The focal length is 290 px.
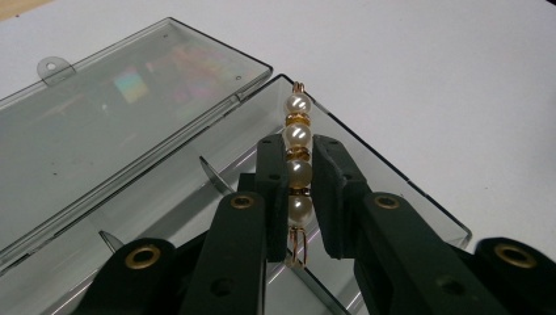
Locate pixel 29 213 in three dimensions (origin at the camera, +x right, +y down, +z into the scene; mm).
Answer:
(-137, 31, 155)

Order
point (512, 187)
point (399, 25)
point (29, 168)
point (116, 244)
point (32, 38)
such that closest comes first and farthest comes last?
point (116, 244) → point (29, 168) → point (512, 187) → point (32, 38) → point (399, 25)

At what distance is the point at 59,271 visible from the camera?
0.14m

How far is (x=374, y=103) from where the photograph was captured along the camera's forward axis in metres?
0.21

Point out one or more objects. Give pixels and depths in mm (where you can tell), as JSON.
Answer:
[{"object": "open smoky-clear compartment box", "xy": [367, 154]}, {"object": "pearl-and-gold bead bar", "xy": [297, 172], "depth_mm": 107}, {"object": "white table", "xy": [426, 64], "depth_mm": 233}]

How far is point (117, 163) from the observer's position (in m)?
0.17

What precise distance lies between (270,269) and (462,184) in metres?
0.14

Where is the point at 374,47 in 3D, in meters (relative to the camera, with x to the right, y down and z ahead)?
(0.080, -0.091, 0.235)

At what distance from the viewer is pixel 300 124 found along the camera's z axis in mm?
118

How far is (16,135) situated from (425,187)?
0.848 feet

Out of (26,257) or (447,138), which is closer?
(26,257)

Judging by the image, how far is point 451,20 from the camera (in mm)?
262

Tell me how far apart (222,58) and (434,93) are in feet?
0.54

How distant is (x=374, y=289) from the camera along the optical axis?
0.07 meters

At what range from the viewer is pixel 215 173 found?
0.15 metres

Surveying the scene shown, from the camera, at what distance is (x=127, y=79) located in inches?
7.84

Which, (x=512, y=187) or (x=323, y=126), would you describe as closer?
(x=323, y=126)

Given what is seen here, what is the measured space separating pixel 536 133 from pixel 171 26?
0.29m
